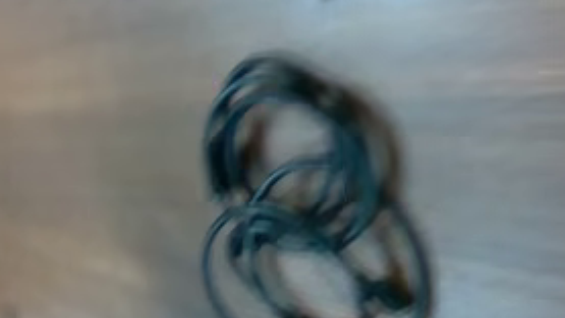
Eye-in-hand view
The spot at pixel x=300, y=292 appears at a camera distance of 41.3 cm.
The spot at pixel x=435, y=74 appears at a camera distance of 30.2 cm.
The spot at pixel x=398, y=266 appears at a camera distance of 35.2 cm.
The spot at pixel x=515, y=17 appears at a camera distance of 27.0 cm.
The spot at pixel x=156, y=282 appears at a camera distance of 52.4 cm.
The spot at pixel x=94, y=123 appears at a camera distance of 50.7 cm.
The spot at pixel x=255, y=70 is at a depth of 37.5 cm.
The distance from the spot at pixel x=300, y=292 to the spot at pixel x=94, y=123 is 21.4 cm.
